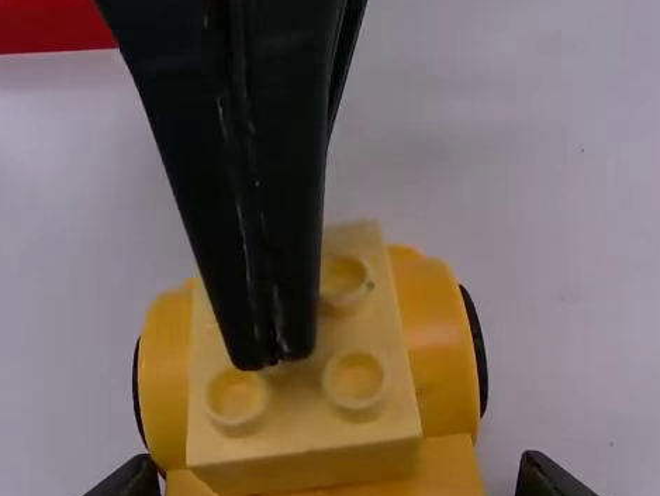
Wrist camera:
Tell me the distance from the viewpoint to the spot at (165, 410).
About 3.4 in.

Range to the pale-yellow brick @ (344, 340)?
Depth: 3.1 in.

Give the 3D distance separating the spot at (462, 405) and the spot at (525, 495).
Roughly 0.7 in in a straight line.

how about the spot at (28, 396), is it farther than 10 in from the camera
Nope

